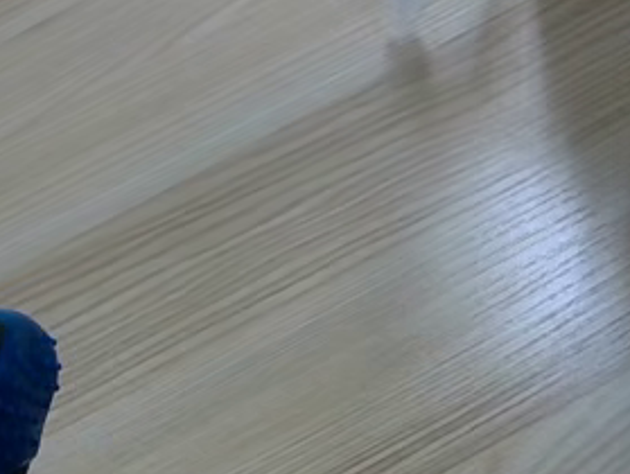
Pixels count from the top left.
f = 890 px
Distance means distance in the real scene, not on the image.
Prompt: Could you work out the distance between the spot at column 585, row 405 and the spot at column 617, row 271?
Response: 0.051 metres

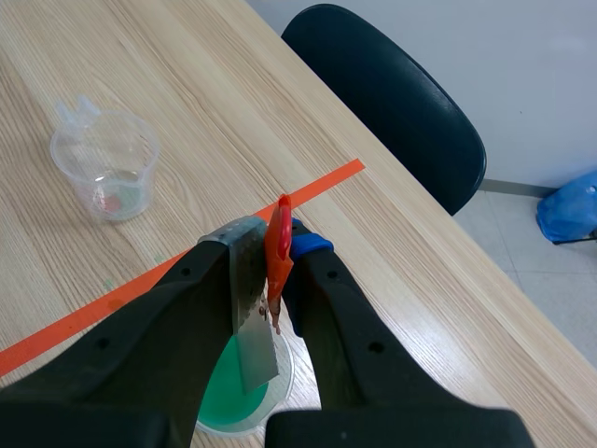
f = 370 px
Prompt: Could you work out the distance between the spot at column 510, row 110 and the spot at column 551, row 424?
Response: 1.100 metres

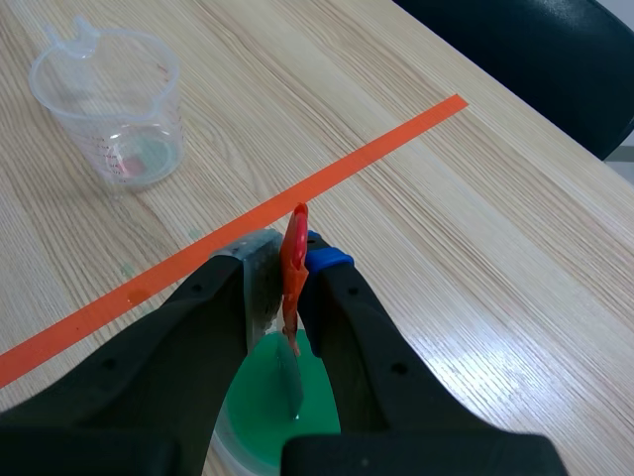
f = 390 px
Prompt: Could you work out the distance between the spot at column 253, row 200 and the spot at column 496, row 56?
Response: 0.357 metres

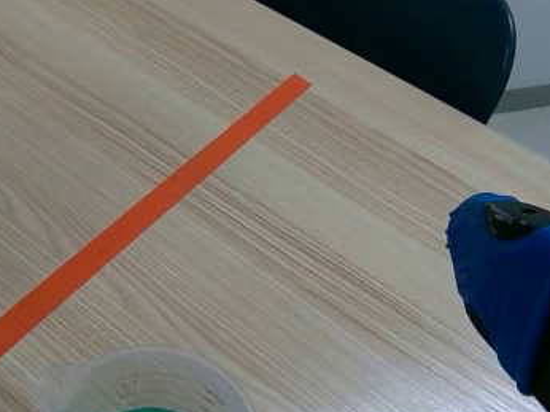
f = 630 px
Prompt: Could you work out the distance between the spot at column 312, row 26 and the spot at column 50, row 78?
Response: 0.256 metres

